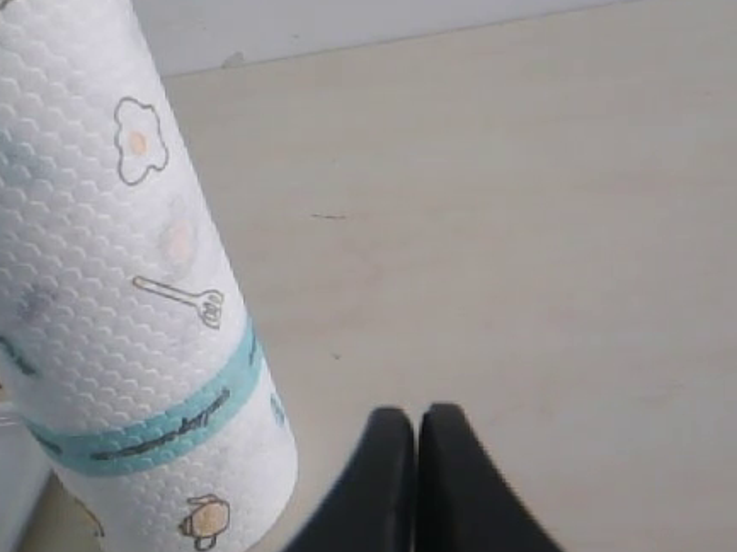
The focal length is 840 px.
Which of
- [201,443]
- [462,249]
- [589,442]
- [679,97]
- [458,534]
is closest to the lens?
[458,534]

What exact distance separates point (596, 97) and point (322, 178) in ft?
0.60

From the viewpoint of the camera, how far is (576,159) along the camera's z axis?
18.74 inches

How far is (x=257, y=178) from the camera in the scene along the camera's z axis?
0.54 meters

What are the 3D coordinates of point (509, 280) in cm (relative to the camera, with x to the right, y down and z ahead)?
(6.9, 0.2, 40.7)

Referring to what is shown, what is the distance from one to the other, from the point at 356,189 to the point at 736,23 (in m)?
0.29

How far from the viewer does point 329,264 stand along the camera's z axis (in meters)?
0.45

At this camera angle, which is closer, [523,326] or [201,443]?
[201,443]

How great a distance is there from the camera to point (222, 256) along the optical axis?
0.29m

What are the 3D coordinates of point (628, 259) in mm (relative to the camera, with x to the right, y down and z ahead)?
(126, -8, 399)

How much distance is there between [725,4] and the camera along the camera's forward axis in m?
0.59

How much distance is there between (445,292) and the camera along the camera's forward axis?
41.2cm

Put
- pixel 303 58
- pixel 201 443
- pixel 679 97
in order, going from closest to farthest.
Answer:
pixel 201 443 → pixel 679 97 → pixel 303 58

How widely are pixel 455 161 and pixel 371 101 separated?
115mm

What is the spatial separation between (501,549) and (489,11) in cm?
60.7

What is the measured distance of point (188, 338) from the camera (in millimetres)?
271

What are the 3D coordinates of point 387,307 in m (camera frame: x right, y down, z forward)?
(0.009, 0.015, 0.413)

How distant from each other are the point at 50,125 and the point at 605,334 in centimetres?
24.4

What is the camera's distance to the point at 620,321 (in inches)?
14.51

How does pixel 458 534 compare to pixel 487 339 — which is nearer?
pixel 458 534

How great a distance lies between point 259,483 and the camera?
0.32 m

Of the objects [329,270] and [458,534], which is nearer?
[458,534]

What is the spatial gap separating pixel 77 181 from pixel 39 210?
1.2cm
